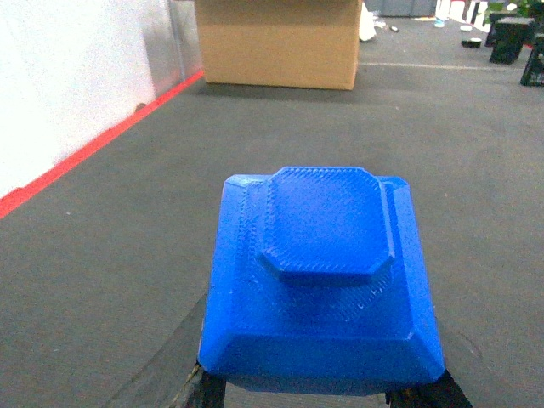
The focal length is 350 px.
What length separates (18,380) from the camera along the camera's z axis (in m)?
0.304

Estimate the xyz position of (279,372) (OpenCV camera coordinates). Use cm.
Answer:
(0.0, 3.2, 6.8)

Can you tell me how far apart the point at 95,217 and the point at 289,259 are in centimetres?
51.5

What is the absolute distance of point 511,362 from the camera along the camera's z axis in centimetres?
30.8

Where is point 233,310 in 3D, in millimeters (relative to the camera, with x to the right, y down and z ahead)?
(-8, 18, 63)

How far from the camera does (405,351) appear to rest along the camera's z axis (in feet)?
0.206

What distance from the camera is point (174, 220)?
49.6 cm

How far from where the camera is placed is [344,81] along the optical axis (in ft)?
3.253

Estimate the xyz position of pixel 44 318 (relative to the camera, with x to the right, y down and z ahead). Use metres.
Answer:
(-0.245, 0.110, 0.357)

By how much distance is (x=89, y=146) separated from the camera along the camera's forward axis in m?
0.736

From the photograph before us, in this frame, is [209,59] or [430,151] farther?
[209,59]

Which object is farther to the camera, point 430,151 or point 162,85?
point 162,85

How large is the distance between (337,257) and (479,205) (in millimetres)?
534

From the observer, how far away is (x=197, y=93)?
3.288 ft

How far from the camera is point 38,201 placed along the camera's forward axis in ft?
1.788

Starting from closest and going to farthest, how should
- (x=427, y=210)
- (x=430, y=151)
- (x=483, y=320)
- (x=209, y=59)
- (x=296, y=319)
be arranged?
(x=296, y=319) → (x=483, y=320) → (x=427, y=210) → (x=430, y=151) → (x=209, y=59)

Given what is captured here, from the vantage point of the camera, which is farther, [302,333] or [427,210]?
[427,210]

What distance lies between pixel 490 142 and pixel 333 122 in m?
0.330

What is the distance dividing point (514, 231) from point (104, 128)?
2.705 ft

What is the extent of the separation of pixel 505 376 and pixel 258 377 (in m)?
0.322

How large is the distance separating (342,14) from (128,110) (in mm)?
607

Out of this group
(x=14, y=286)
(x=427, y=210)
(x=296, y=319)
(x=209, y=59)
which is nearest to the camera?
(x=296, y=319)

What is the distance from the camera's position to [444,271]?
403 millimetres
